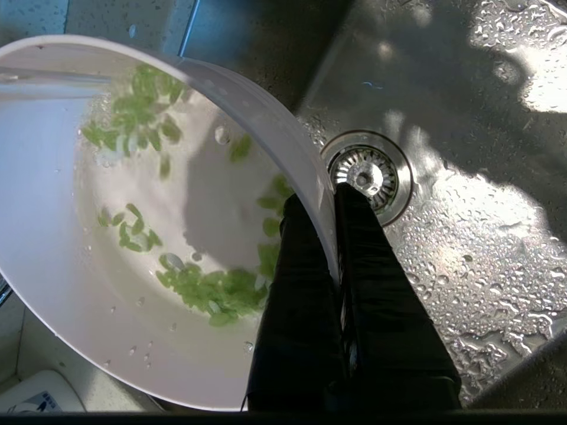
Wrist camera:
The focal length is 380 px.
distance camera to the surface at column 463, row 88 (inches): 14
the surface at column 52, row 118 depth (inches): 6
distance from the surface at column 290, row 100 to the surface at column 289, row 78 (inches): 1
